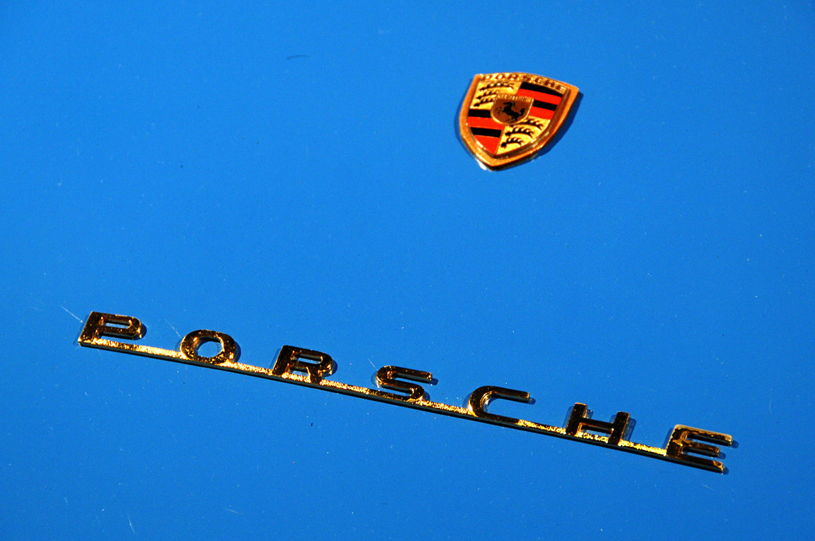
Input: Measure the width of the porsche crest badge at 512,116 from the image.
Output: 0.057 m
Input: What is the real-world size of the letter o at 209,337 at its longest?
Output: 0.025 m
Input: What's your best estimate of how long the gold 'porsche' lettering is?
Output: 0.273 m
